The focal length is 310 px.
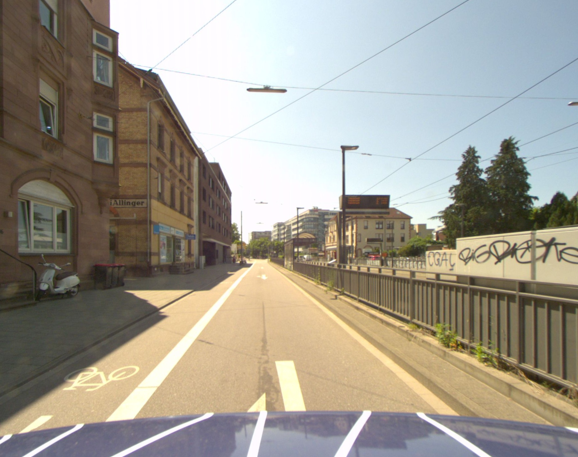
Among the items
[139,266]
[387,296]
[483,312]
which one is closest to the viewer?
[483,312]

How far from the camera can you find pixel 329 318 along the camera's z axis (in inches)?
306

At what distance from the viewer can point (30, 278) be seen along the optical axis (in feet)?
25.4

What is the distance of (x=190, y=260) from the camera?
3037cm

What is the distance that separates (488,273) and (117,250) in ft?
68.1

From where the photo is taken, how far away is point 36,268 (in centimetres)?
918

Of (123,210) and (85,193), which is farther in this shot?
(123,210)

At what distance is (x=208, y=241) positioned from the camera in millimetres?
48848

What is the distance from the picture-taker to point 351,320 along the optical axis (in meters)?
7.00

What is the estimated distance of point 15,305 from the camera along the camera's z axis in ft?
24.0

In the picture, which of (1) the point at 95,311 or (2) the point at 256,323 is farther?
(1) the point at 95,311

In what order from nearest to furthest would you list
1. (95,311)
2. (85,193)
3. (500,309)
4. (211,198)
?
(500,309)
(95,311)
(85,193)
(211,198)

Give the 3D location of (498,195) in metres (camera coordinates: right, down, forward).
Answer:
(26.71, -4.03, 42.71)

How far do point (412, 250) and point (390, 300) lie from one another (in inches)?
2641

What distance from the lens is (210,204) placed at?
42131 millimetres

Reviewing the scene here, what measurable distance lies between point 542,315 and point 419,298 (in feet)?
6.93

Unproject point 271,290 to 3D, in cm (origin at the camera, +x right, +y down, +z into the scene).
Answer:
(-89, 287, 1398)

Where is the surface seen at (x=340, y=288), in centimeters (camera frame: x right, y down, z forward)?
(157, 191, 971)

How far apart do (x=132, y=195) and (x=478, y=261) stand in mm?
20484

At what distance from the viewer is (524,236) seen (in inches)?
1596

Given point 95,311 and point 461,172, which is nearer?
point 95,311

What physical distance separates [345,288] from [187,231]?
23.4 meters

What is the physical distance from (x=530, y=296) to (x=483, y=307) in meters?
0.59
